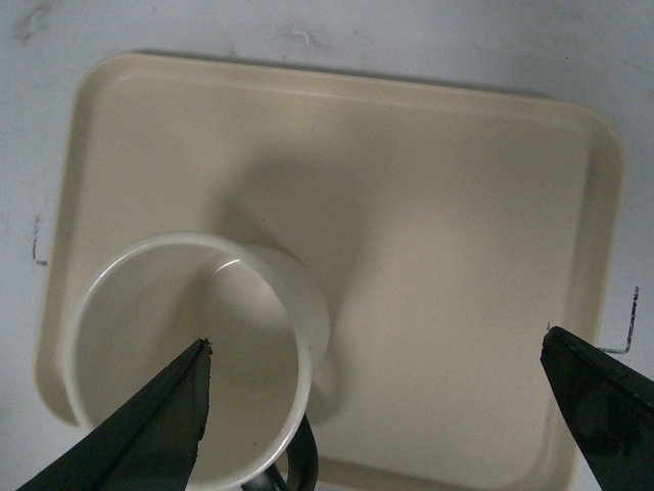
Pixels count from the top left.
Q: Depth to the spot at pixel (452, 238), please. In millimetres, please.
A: 220 mm.
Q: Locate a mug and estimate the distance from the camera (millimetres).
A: (184, 308), 235 mm
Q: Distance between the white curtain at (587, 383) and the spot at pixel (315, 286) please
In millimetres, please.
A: I'd need a view that shows the white curtain, and this one doesn't.
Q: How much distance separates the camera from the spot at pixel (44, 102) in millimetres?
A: 254 mm or so.
